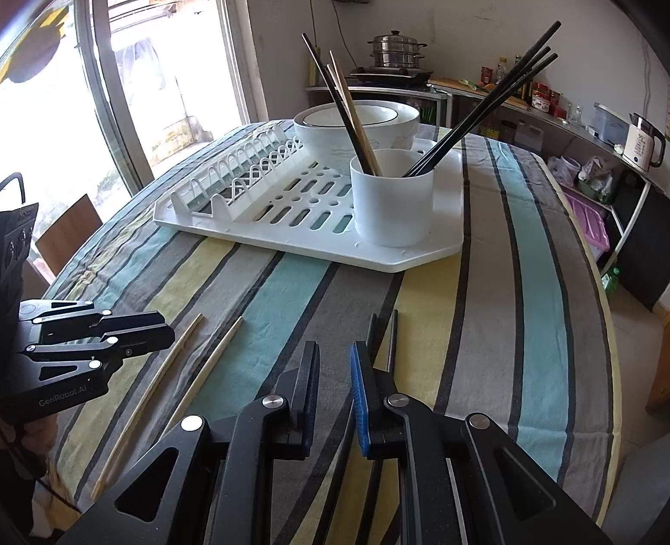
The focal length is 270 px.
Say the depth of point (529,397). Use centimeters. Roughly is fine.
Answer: around 12 cm
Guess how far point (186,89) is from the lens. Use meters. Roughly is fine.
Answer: around 2.20 m
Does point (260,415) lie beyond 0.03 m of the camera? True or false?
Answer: true
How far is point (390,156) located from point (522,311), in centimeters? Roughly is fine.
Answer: around 17 cm
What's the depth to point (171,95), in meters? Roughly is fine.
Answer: around 2.08 m
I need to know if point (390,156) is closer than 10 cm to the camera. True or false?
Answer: false
